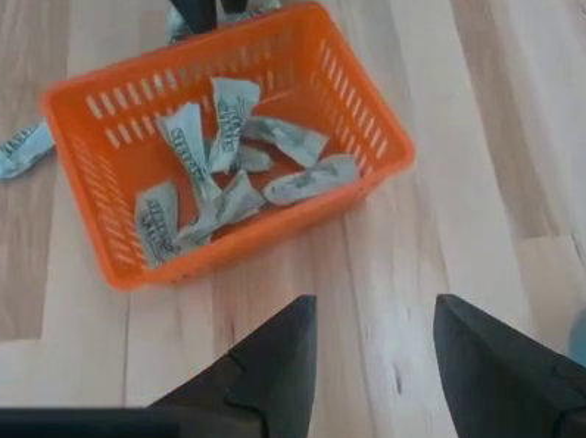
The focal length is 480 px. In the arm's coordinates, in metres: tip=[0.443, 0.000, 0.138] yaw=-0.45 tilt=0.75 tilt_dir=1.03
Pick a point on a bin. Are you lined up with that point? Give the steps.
Bin: pixel (117, 184)
Spot straight below the gripper: (329, 374)
Gap right in the image ≈ -0.119 m
Gap up in the image ≈ 0.098 m
Image right, in the arm's axes = (cos(yaw), sin(yaw)) = (cos(-0.45), sin(-0.45)) = (0.900, -0.435)
Image up, in the arm's axes = (-sin(yaw), cos(yaw)) = (0.435, 0.900)
Move = gap right × image right + gap up × image up = -0.119 × (0.900, -0.435) + 0.098 × (0.435, 0.900) = (-0.064, 0.140) m
Target = tip + move = (0.443, 0.000) + (-0.064, 0.140) = (0.379, 0.140) m
Distance to move = √((-0.064)² + 0.140²) = 0.154 m
Lined up (within 0.02 m)? 0.154 ≥ 0.02, so no
